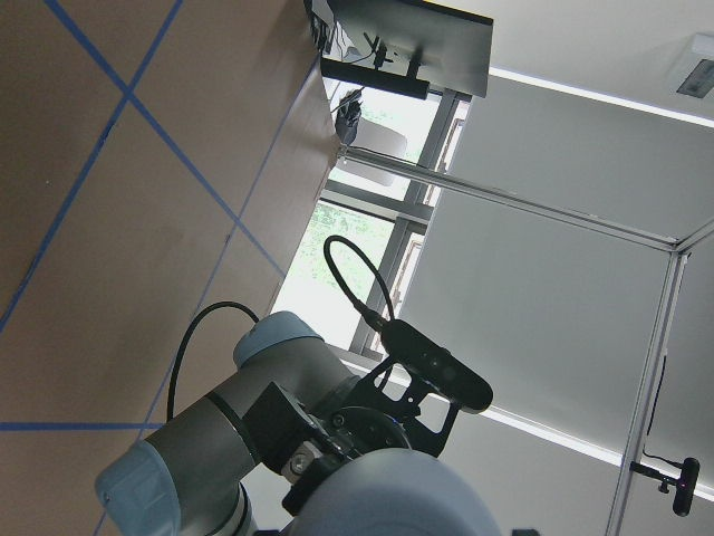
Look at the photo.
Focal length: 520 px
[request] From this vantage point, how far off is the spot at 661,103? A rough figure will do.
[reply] The spot at 661,103 lies at roughly 2.5m from the camera.
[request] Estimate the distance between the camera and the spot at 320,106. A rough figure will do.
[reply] The camera's distance to the spot at 320,106 comes out to 1.2m.
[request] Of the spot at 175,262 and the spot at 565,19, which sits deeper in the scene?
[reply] As for the spot at 175,262 and the spot at 565,19, the farther away is the spot at 565,19.
